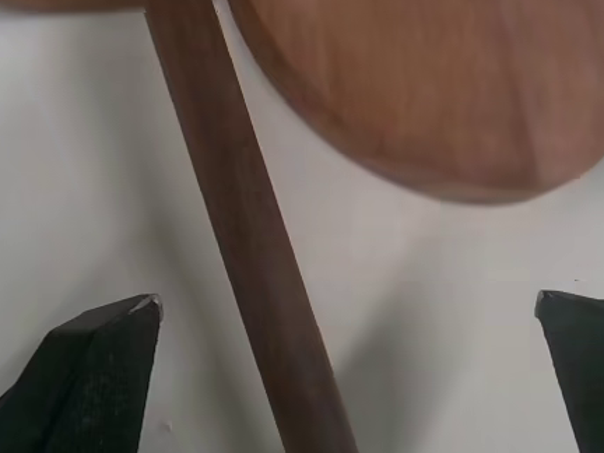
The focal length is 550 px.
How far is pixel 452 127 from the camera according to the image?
0.523 ft

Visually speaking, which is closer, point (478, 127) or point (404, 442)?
point (404, 442)

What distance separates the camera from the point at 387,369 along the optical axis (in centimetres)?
13.8

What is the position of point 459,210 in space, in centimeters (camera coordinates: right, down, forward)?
(4.7, -0.5, 16.6)

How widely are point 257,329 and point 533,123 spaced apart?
122mm

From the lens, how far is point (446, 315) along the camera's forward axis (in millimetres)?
149

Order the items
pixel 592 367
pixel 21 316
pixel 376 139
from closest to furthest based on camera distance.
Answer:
pixel 592 367
pixel 21 316
pixel 376 139

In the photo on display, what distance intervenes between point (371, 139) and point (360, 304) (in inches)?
1.74

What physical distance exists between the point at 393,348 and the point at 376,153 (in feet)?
0.172

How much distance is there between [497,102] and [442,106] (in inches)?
0.82

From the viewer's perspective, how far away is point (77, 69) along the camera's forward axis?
5.32 inches

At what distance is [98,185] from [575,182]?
153mm

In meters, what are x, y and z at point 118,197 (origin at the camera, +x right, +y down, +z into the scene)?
(-0.043, -0.007, 0.129)

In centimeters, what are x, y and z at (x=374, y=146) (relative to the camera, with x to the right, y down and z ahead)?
(1.9, -2.1, 14.9)

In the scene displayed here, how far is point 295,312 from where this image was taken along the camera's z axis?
0.092 meters

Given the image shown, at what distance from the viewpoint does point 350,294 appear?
0.142 m

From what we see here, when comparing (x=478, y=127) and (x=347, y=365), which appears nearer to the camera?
(x=347, y=365)

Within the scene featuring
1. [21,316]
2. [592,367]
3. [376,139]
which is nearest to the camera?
[592,367]

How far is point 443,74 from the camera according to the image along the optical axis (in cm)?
16.7

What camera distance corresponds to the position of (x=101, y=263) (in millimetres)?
123

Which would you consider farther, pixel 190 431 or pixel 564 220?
pixel 564 220

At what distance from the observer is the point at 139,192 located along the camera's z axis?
0.430 ft
